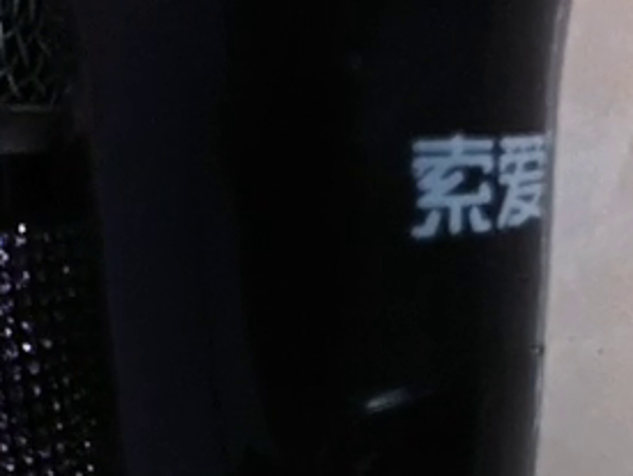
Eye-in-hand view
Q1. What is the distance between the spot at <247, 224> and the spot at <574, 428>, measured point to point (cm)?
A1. 5.6 cm

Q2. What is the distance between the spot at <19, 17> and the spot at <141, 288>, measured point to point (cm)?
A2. 3.4 cm

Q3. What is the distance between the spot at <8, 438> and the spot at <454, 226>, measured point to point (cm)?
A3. 4.9 cm

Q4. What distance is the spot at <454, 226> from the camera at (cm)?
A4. 5.3 cm

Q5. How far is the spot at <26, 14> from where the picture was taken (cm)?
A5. 7.3 cm

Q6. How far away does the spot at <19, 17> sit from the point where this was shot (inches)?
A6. 2.9 in

